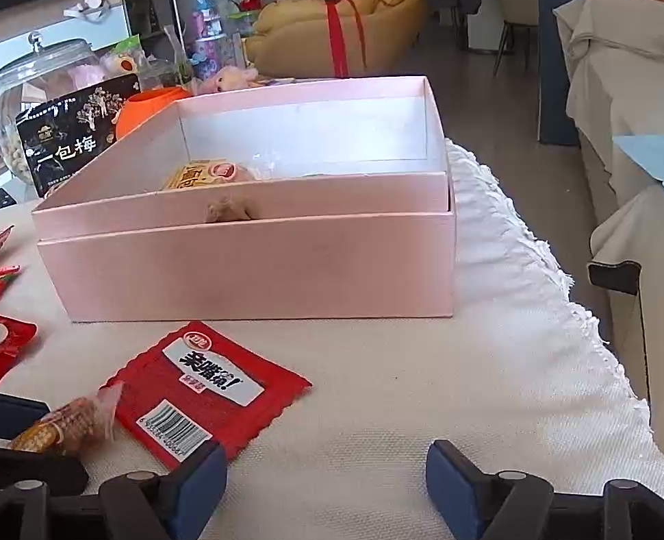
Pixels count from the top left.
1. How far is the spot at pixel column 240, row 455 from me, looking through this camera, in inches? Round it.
6 inches
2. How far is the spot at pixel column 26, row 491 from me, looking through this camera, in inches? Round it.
3 inches
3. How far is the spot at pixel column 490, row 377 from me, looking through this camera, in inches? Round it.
7 inches
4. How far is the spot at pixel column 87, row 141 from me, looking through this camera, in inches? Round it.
32 inches
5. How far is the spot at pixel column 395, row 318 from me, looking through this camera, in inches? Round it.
9 inches
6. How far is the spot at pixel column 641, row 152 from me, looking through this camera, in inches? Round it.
25 inches
